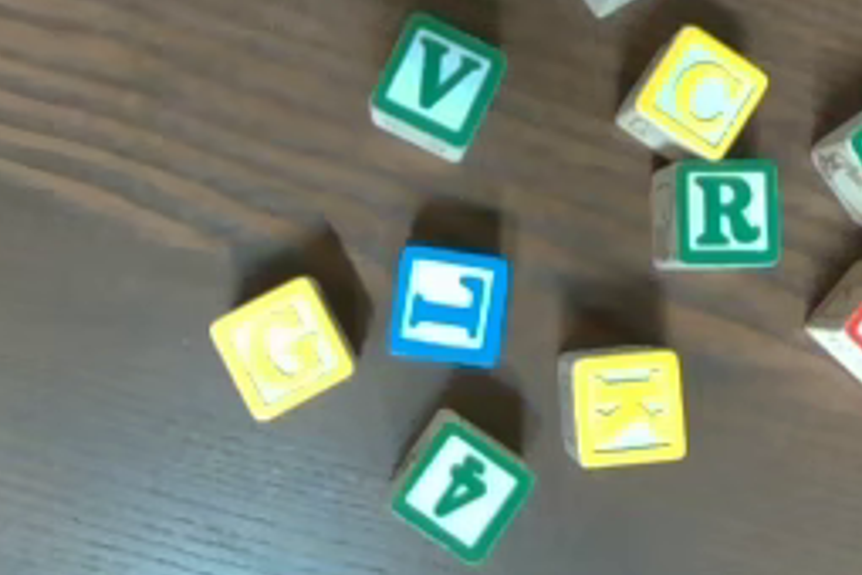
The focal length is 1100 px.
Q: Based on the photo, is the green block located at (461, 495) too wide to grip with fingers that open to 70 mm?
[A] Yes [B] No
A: [B] No
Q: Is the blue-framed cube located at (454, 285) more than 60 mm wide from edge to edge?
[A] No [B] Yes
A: [A] No
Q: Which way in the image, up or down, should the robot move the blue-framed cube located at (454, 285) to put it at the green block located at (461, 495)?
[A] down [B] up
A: [A] down
